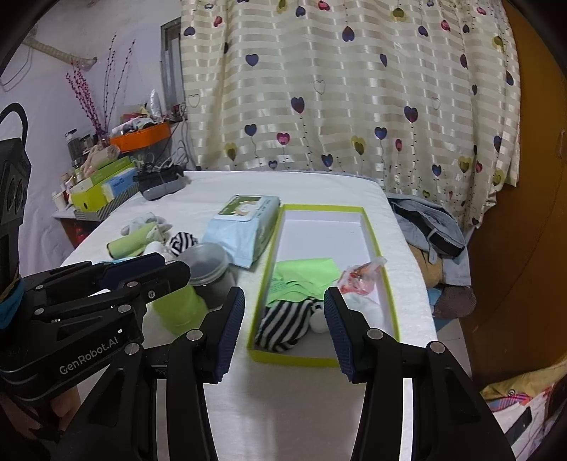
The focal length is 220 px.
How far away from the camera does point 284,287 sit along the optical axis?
0.813 feet

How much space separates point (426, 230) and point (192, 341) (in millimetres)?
690

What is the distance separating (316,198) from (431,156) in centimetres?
56.1

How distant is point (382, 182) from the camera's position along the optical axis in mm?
747

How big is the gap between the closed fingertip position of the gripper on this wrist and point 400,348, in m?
0.077

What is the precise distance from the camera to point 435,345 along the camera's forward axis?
6.3cm

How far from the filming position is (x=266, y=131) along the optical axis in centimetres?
72.3

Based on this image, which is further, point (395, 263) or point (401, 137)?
point (401, 137)

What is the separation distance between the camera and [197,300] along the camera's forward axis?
21.9cm

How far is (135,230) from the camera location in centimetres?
36.2

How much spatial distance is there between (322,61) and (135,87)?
0.897 metres

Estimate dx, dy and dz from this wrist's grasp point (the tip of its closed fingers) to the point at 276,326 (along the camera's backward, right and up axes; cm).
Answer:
(-8.0, -0.7, -5.4)

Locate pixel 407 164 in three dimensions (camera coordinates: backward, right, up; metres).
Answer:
(-0.729, 0.497, 0.290)

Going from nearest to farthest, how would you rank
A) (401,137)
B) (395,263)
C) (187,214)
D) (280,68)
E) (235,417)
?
1. (235,417)
2. (395,263)
3. (187,214)
4. (280,68)
5. (401,137)

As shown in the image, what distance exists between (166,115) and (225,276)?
36.32 inches

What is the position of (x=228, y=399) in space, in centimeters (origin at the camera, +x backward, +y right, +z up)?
(-17.0, -5.4, -16.1)

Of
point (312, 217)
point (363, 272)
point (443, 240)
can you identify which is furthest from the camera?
point (443, 240)

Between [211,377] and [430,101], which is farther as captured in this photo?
[430,101]

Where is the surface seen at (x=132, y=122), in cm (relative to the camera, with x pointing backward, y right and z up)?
(-68.2, -64.8, 49.7)

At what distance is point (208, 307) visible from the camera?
25.5 centimetres

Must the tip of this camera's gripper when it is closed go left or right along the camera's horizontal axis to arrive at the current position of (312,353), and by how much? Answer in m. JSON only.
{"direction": "right", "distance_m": 0.031}

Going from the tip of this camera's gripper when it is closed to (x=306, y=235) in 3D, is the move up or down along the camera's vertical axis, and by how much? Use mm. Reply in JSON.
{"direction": "up", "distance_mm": 40}

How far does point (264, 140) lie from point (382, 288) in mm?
670

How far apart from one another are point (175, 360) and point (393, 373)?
0.241 ft

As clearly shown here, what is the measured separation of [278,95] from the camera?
66.1 centimetres

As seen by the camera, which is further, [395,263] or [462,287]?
[462,287]

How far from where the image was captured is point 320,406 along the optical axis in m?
0.161
